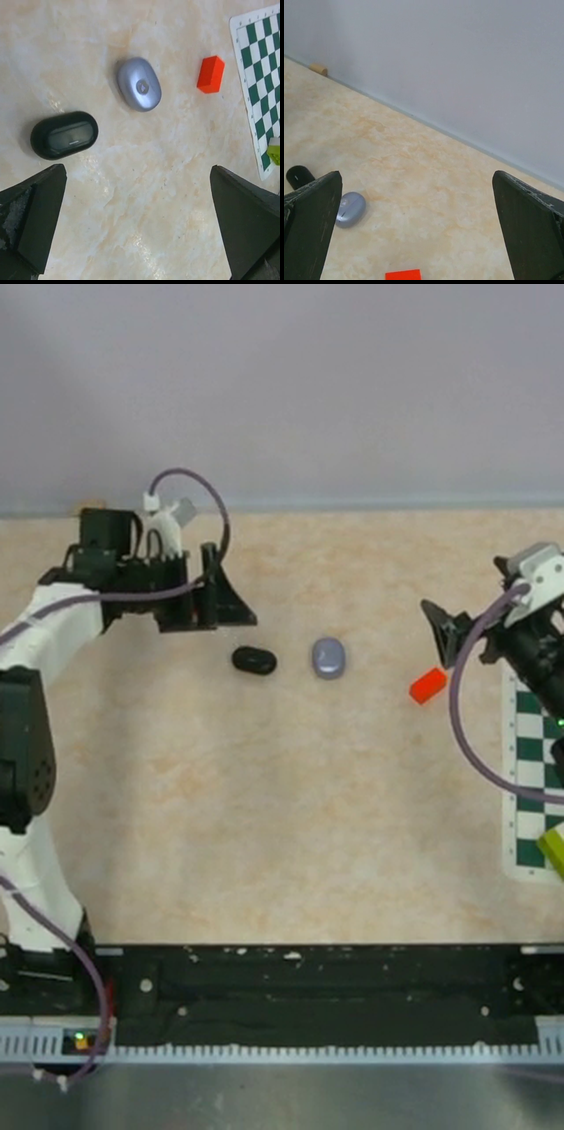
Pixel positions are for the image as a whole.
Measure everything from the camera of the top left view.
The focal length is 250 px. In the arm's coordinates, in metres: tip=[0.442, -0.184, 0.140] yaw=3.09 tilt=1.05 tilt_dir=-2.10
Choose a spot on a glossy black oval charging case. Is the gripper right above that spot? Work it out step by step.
Glossy black oval charging case: pixel (63, 135)
Where the gripper would land: (55, 160)
Error right in the picture ≈ -0.002 m
Error up in the picture ≈ 0.024 m
Picture right, in the arm's axes = (cos(yaw), sin(yaw)) = (cos(3.09), sin(3.09)) = (-0.999, 0.052)
Picture up, in the arm's axes = (-sin(yaw), cos(yaw)) = (-0.052, -0.999)
Move = error right × picture right + error up × picture up = -0.002 × (-0.999, 0.052) + 0.024 × (-0.052, -0.999) = (0.001, -0.024) m
Target = tip + move = (0.442, -0.184) + (0.001, -0.024) = (0.443, -0.208) m
Distance to move = √(0.001² + (-0.024)²) = 0.024 m
Lined up (within 0.02 m)? 0.024 ≥ 0.02, so no
